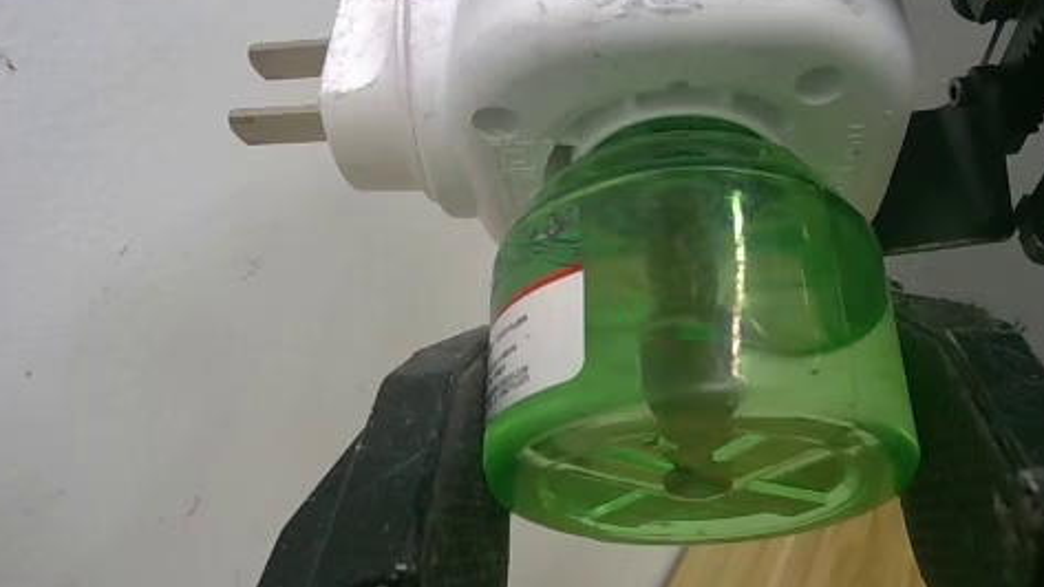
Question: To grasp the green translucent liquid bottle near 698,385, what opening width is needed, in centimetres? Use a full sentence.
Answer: The span of the green translucent liquid bottle near 698,385 from edge to edge is 3.7cm.

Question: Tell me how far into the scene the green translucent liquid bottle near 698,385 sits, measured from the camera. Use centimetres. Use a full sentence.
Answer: The green translucent liquid bottle near 698,385 lies at roughly 7.1cm from the camera.

